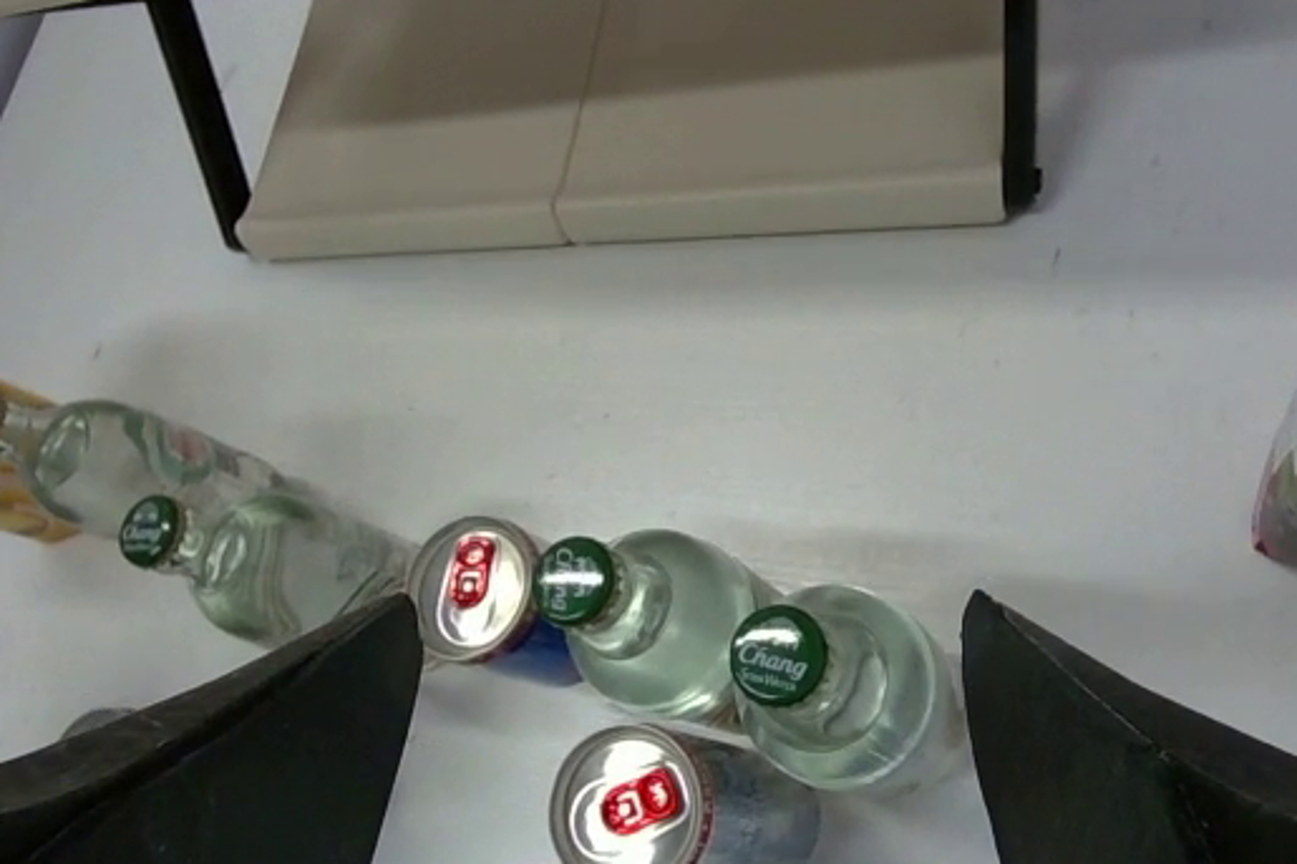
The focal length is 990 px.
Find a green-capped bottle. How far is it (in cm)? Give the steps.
Location: (278, 565)
Opposite edges: (229, 630), (289, 494)
Size in the image = sqrt((289 - 229)^2 + (630 - 494)^2) = 149 px
True size ≈ 5.8 cm
Depth = focal length * true size / size in the image = 990 * 5.8 / 149 = 38.5 cm
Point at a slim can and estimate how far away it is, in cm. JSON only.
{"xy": [658, 814], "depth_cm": 29.2}
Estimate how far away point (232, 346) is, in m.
0.615
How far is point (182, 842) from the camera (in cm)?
8.6
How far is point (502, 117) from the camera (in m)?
0.555
